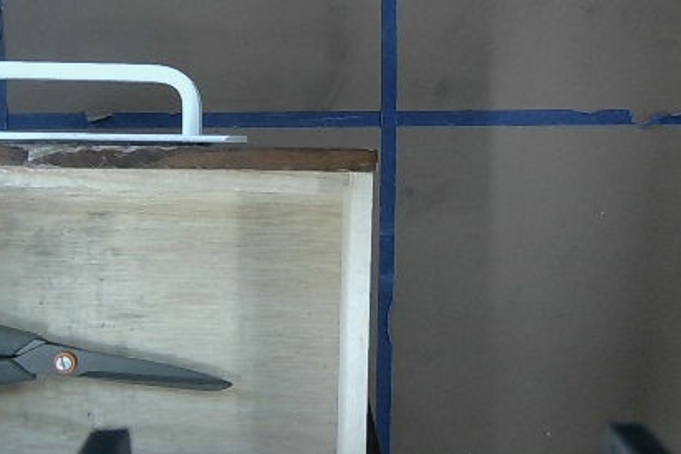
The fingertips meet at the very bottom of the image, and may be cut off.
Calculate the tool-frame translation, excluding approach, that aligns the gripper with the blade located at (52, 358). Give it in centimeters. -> Shift 13.4 centimeters left and 5.7 centimeters down.
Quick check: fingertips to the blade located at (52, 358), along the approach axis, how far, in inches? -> Approx. 8.1 inches.
